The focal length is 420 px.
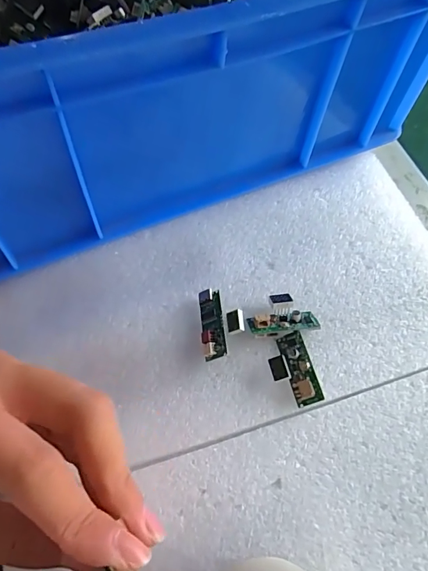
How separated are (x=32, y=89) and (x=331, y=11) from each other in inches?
5.44

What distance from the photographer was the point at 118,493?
146 mm

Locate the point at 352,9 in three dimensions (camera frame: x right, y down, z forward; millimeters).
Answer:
(63, -126, 191)

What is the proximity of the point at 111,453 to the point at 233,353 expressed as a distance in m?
0.093

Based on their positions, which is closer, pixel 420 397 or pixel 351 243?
pixel 420 397

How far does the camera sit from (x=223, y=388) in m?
0.218

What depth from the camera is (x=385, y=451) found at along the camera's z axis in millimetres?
206

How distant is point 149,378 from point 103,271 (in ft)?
0.240

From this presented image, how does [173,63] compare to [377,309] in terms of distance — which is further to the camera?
[377,309]

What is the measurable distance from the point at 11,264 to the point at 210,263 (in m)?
0.114

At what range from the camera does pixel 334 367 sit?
226mm

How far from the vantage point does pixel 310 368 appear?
0.218 metres

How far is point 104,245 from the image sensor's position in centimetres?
25.6

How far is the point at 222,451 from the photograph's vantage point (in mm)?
201

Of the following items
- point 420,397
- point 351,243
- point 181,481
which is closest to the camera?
point 181,481

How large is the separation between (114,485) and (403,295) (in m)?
0.192

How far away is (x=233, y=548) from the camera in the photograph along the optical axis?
184mm

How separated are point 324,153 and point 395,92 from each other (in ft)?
0.197

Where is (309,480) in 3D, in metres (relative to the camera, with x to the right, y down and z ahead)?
(0.045, 0.092, 0.198)

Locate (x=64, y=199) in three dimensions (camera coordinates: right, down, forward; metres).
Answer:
(-0.081, -0.047, 0.226)

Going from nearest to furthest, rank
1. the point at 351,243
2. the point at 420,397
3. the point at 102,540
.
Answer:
the point at 102,540, the point at 420,397, the point at 351,243

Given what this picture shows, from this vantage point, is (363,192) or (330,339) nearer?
(330,339)

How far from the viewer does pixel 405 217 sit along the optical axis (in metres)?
0.282
